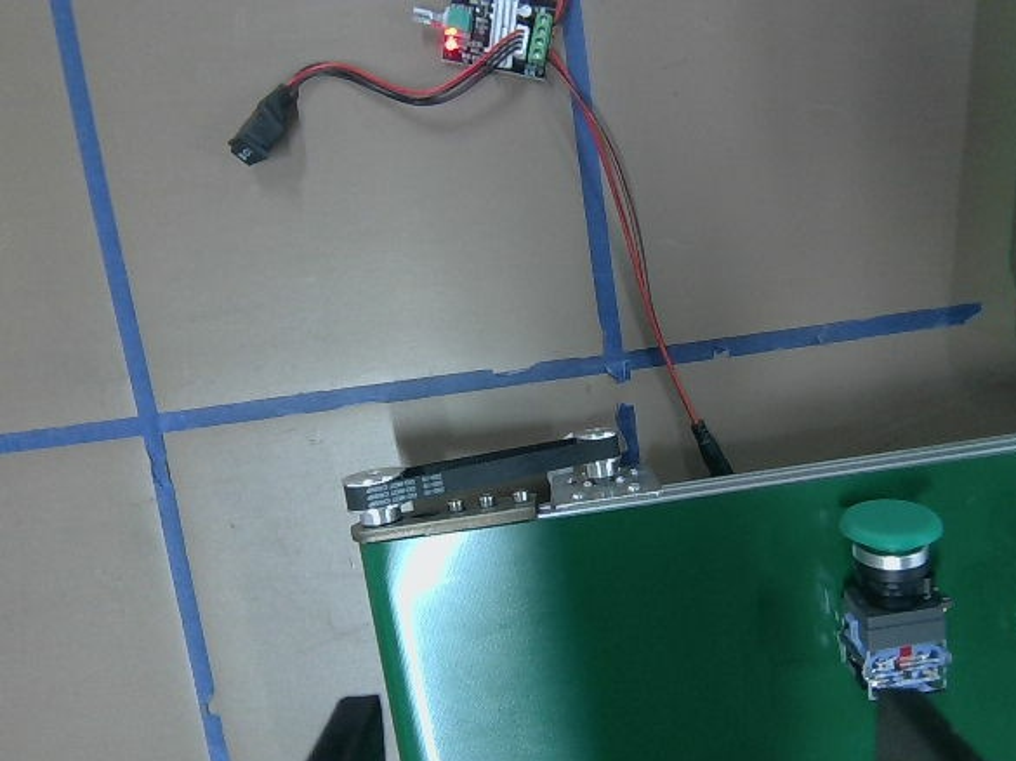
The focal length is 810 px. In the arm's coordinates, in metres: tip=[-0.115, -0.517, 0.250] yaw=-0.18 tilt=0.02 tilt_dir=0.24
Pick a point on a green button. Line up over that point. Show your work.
Green button: pixel (886, 525)
Going straight down, the gripper lands at: (586, 511)
Error right in the image ≈ 0.120 m
Error up in the image ≈ -0.006 m
Image right, in the arm's axes = (cos(yaw), sin(yaw)) = (cos(-0.18), sin(-0.18)) = (0.984, -0.179)
Image up, in the arm's axes = (-sin(yaw), cos(yaw)) = (0.179, 0.984)
Move = error right · image right + error up · image up = 0.120 · (0.984, -0.179) + (-0.006) · (0.179, 0.984) = (0.117, -0.027) m
New position = tip + move = (-0.115, -0.517) + (0.117, -0.027) = (0.002, -0.544) m
Distance to move = √(0.117² + (-0.027)²) = 0.120 m
Lined up already (within 0.02 m)? 0.120 ≥ 0.02, so no
